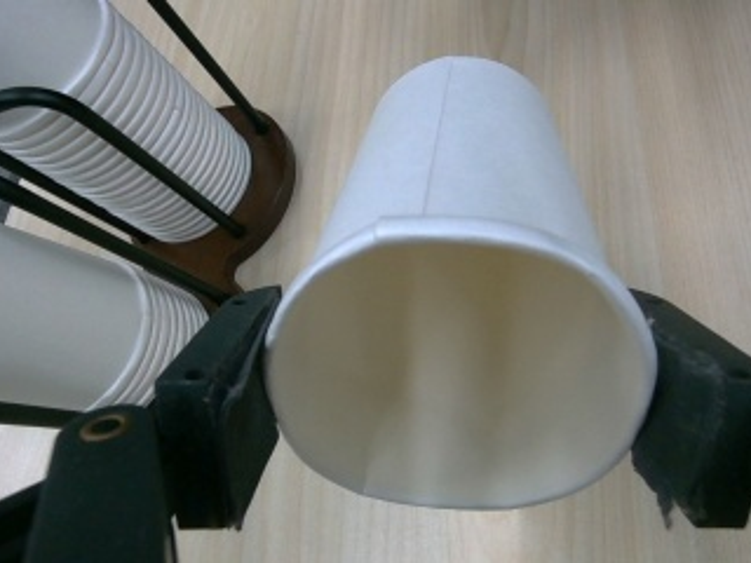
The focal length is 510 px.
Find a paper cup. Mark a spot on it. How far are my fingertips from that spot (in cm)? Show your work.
Where the fingertips would meet: pixel (442, 315), depth ≈ 11.4 cm
Paper cup: pixel (508, 425), depth ≈ 9.0 cm
Forward = object depth - fingertip depth = 9.0 - 11.4 = -2.4 cm
Right of the fingertips ≈ 1.0 cm
Down from the fingertips ≈ 1.8 cm
Distance = √(forward² + right² + down²) = √((-2.4)² + 1.0² + 1.8²) = 3.2 cm
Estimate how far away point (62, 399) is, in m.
0.19
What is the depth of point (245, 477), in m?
0.07
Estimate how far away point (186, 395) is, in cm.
6.5
